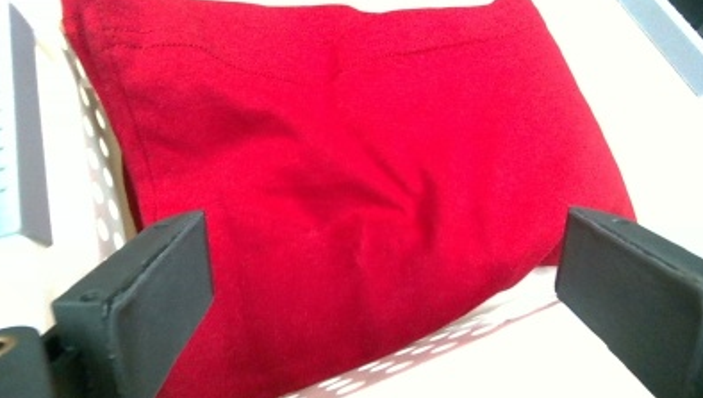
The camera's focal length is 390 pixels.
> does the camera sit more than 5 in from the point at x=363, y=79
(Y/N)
Y
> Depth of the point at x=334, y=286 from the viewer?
Approx. 146 mm
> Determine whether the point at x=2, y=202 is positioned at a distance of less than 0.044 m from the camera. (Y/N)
N
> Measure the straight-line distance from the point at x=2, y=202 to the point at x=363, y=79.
Approx. 140 mm
